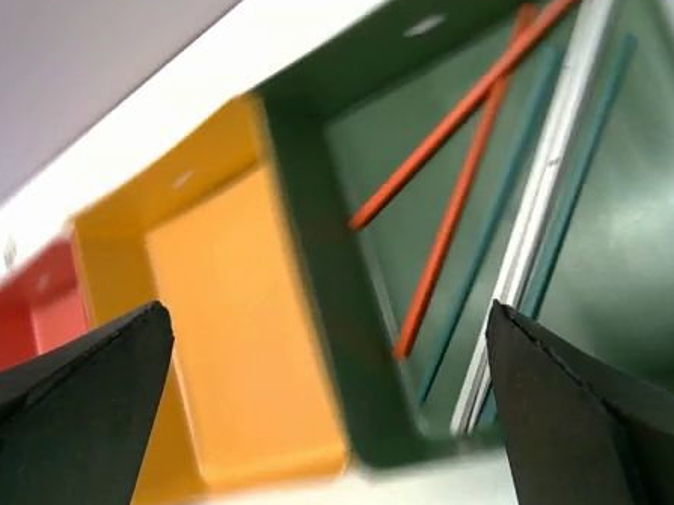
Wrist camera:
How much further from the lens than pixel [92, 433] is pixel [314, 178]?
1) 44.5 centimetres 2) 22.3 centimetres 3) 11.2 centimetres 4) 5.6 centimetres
2
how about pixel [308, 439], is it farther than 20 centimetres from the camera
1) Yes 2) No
1
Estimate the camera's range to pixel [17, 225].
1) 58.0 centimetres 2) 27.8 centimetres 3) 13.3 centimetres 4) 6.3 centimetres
1
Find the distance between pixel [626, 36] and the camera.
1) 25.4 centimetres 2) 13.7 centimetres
1
